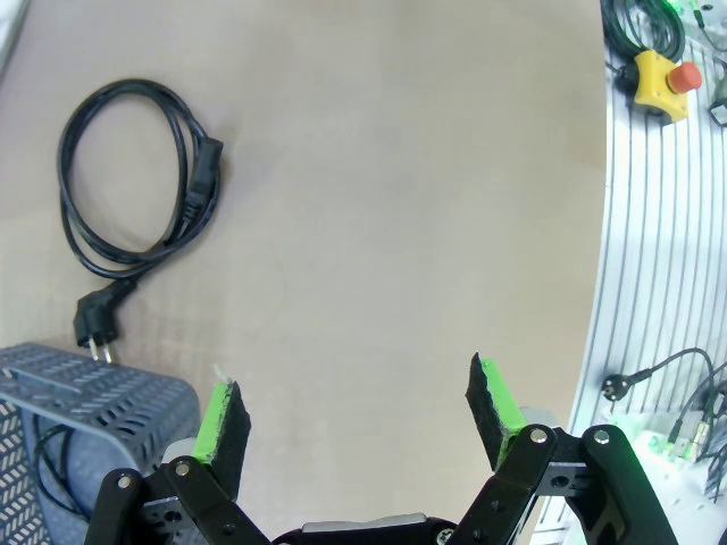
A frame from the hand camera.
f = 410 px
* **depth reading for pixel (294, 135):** 28.9 cm
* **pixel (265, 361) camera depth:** 30.0 cm
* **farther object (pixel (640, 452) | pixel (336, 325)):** Pixel (640, 452)
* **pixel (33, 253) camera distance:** 28.5 cm
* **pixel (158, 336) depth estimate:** 29.5 cm
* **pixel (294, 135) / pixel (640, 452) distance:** 56.6 cm
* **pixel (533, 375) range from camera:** 30.9 cm
